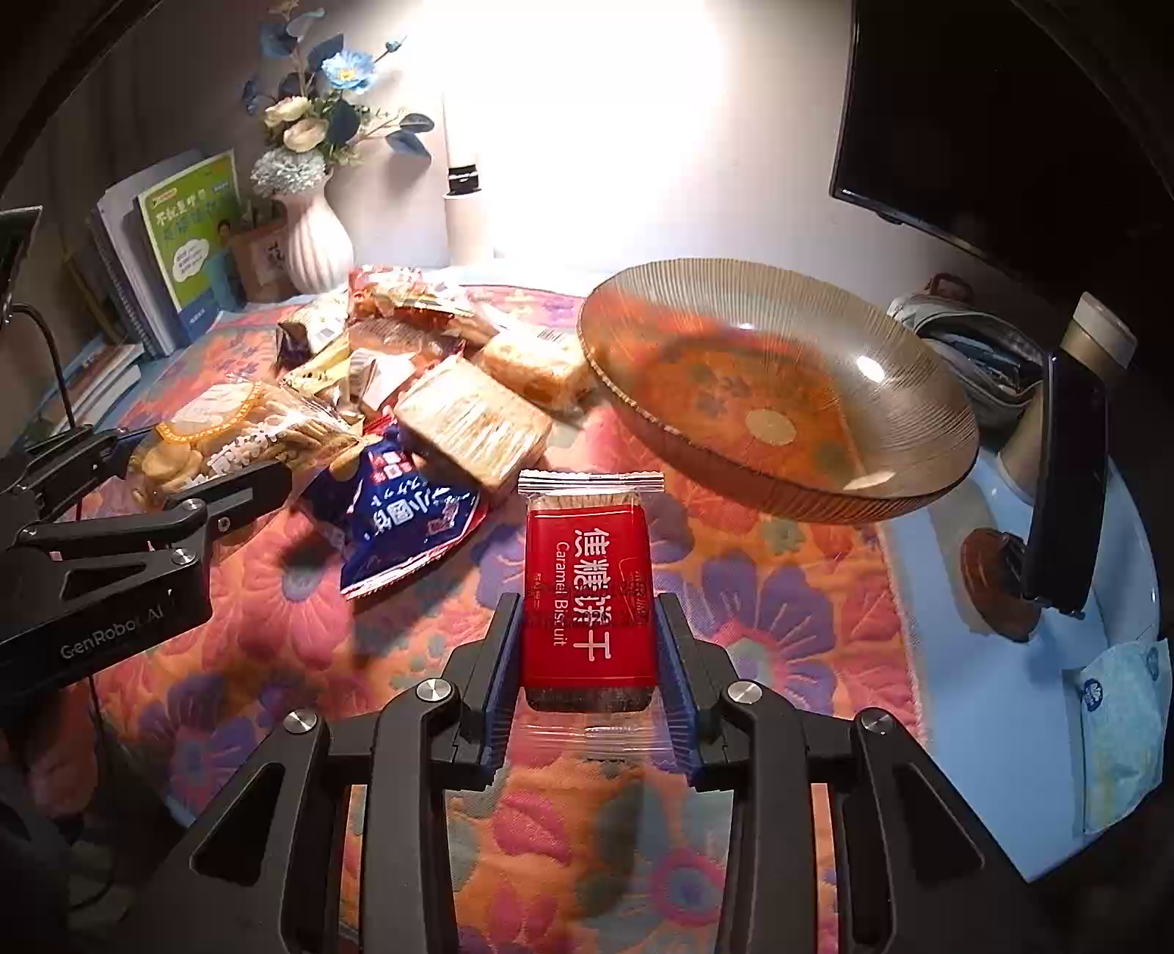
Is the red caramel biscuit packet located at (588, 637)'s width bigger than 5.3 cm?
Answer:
no
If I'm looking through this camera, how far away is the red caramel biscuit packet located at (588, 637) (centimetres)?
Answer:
11.0 cm
